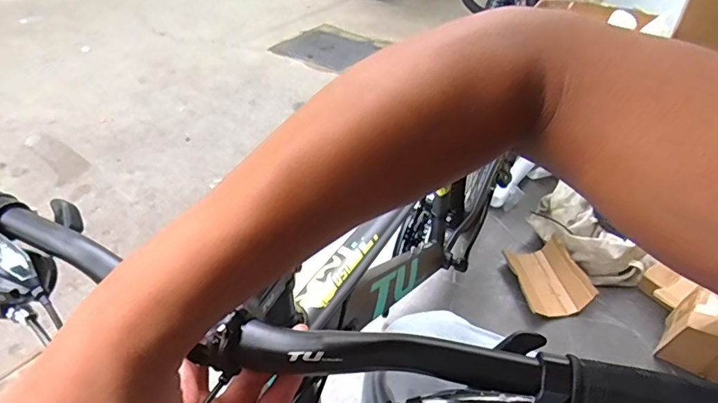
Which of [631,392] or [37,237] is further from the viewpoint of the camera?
[37,237]

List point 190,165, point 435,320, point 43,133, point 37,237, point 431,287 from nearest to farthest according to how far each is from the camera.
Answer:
point 37,237 < point 435,320 < point 431,287 < point 190,165 < point 43,133

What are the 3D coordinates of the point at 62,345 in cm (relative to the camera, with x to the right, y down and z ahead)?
(-11.5, 5.6, 18.6)

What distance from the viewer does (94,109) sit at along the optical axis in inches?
97.21

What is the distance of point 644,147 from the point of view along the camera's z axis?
211 mm

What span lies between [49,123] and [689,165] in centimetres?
277.6

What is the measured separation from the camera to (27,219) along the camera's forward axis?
360 mm

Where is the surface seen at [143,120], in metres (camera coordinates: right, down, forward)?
(-1.079, -0.404, 2.392)

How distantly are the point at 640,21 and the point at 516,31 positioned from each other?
1.683m

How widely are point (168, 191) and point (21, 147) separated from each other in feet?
2.835

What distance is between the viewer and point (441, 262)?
1019mm

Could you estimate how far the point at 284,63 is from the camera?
9.232 feet

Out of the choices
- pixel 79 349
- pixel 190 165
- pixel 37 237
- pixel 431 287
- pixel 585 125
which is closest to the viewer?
pixel 79 349

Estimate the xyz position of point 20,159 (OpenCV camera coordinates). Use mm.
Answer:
(-1529, -189, 2162)

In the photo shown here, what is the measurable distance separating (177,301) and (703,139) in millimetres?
224

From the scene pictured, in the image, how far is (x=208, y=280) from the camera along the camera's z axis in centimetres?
19.0

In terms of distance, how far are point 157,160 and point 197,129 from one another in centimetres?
27.1

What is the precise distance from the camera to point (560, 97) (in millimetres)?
229

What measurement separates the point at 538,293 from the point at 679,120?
1.021 metres

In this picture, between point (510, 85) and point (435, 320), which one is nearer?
point (510, 85)

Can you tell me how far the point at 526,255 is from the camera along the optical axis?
1229 mm

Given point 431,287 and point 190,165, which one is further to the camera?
point 190,165

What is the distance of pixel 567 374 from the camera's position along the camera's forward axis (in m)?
0.254
